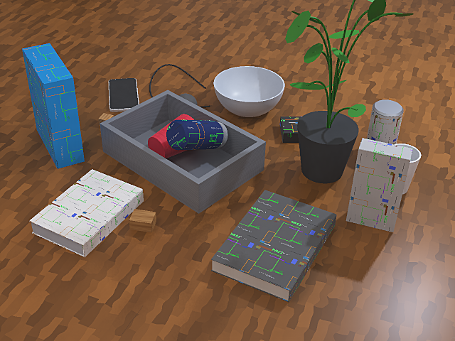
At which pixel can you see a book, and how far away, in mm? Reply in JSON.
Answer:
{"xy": [87, 212], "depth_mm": 1270}

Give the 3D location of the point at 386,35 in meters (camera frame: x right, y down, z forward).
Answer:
(0.473, -0.403, 1.979)

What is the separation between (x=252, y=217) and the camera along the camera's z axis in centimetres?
127.1

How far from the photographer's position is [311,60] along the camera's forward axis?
1.178 meters

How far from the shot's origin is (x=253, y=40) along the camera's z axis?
193.0 cm

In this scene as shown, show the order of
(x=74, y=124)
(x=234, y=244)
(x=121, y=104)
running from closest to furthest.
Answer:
(x=234, y=244) < (x=74, y=124) < (x=121, y=104)

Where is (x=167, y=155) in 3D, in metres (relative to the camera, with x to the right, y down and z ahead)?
(-0.128, -0.033, 1.415)

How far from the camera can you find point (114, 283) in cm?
116.9

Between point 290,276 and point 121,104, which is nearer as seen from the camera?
point 290,276

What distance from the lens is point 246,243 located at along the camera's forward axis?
1.215 m

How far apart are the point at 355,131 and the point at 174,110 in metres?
0.431

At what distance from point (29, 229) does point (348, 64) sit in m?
0.989

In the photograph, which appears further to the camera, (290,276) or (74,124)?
(74,124)

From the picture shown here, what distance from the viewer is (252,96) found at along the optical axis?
5.472 ft

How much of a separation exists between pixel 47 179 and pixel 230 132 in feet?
1.316

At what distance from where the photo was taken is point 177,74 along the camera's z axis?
69.49 inches

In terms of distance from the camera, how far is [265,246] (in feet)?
3.971

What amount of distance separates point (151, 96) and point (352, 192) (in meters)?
0.632
